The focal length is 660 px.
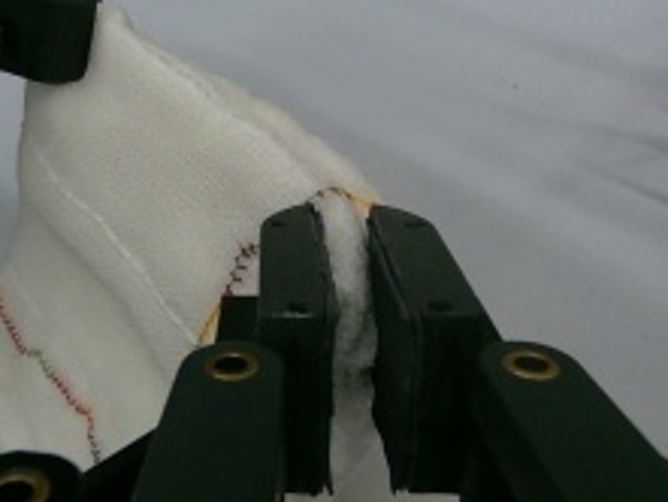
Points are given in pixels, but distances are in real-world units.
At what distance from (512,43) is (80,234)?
7.89 inches

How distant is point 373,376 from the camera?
0.098 meters

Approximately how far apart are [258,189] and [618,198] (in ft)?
0.489

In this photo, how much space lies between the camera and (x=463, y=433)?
80mm

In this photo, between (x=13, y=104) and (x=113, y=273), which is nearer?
(x=113, y=273)

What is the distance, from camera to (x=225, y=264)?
0.123m

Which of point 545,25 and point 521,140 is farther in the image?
point 545,25

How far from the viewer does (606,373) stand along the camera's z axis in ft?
0.622

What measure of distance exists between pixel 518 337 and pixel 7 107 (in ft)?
0.893

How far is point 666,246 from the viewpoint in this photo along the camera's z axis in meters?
0.210

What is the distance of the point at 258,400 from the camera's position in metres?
0.064

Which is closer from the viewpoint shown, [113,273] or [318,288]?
[318,288]

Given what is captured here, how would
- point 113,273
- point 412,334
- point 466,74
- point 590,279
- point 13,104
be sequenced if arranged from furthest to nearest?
point 13,104 > point 466,74 > point 590,279 > point 113,273 > point 412,334

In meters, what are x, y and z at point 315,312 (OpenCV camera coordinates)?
(-0.002, 0.007, 0.077)

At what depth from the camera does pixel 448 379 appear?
0.079 metres

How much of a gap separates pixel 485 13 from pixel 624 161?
0.102 meters

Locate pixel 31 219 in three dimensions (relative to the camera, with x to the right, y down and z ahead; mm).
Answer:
(-84, -9, 175)

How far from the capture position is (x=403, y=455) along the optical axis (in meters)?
0.083

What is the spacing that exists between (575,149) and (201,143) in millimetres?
155

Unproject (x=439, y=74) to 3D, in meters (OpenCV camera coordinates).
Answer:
(0.044, -0.074, 0.276)

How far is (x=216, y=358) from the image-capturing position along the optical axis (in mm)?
70

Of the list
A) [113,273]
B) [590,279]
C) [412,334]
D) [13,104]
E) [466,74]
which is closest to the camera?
[412,334]

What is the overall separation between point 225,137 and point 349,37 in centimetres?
19.1
